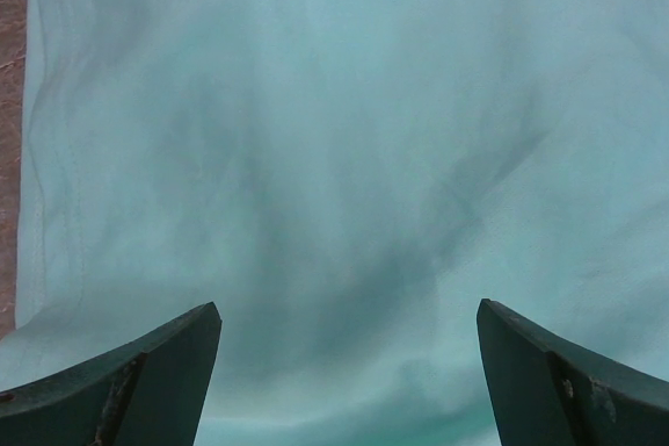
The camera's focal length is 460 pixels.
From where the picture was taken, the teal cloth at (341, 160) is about 0.206 meters away.
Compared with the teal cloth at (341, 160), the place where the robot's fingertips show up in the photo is lower.
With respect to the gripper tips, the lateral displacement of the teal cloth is 0.003 meters left.
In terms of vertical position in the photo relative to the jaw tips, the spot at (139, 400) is further down.
